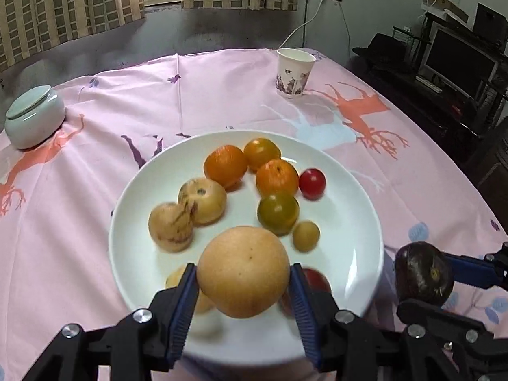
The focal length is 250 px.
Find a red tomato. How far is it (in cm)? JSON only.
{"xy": [311, 181], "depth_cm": 25.6}
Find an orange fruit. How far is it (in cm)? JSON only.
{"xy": [225, 166], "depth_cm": 24.8}
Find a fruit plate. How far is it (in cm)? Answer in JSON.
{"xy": [347, 254], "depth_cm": 22.5}
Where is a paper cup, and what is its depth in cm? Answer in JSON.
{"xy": [295, 63], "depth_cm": 37.1}
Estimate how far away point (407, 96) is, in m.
0.844
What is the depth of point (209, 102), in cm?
41.0
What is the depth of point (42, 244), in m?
0.220
